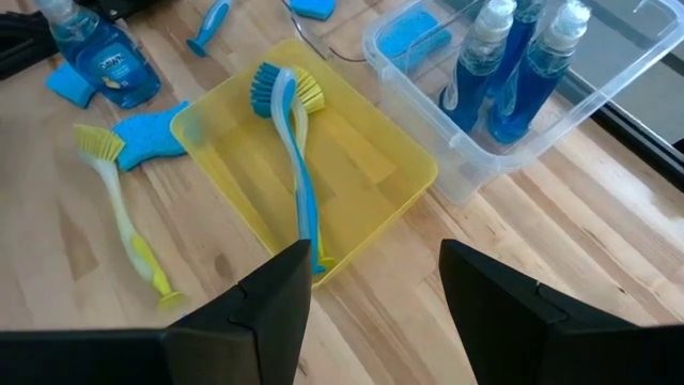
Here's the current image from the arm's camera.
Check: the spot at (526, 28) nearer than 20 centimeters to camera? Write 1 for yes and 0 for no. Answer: 0
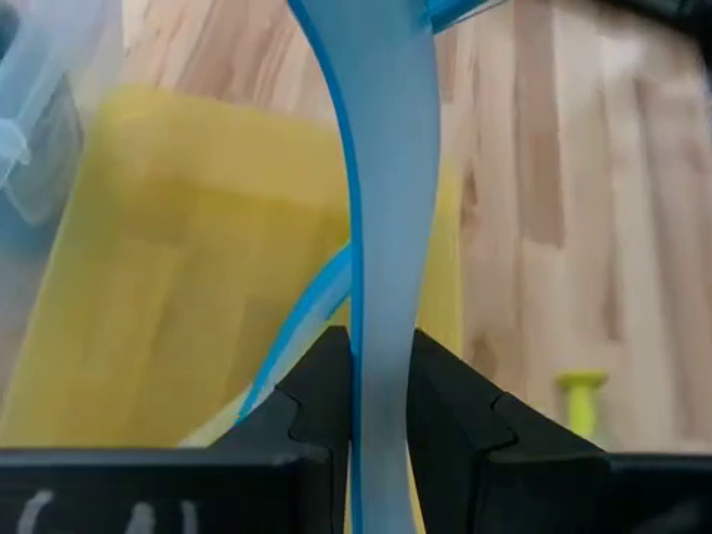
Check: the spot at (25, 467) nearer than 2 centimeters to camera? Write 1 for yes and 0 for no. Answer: 0
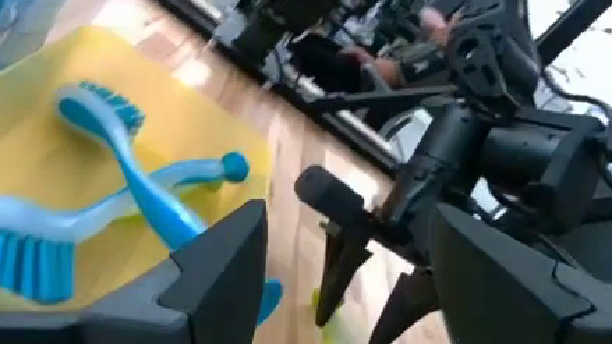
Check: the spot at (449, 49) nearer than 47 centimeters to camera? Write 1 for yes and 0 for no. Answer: 1
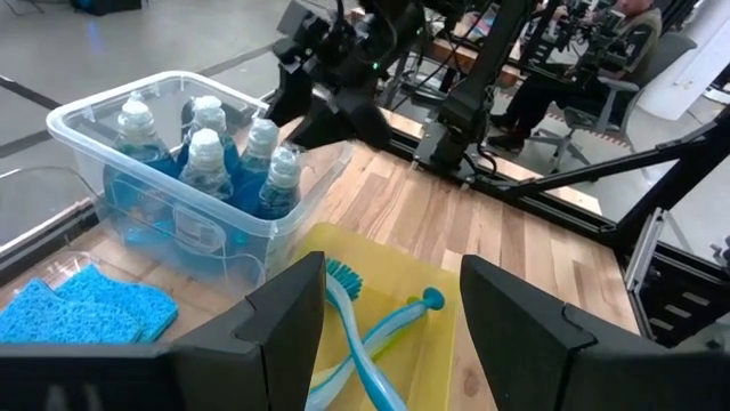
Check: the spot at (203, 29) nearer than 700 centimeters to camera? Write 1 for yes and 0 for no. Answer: 1
